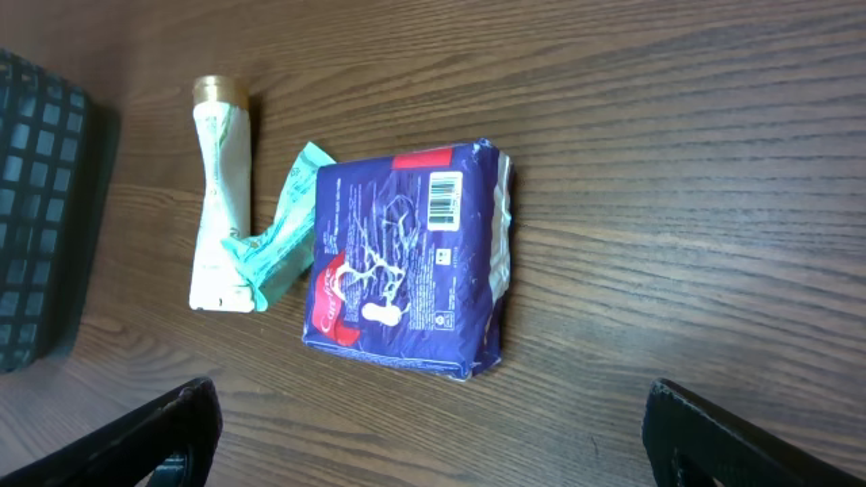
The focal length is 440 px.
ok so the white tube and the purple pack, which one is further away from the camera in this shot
the white tube
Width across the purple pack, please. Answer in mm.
124mm
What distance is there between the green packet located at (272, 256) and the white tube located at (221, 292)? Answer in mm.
62mm
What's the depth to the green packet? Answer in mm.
333mm
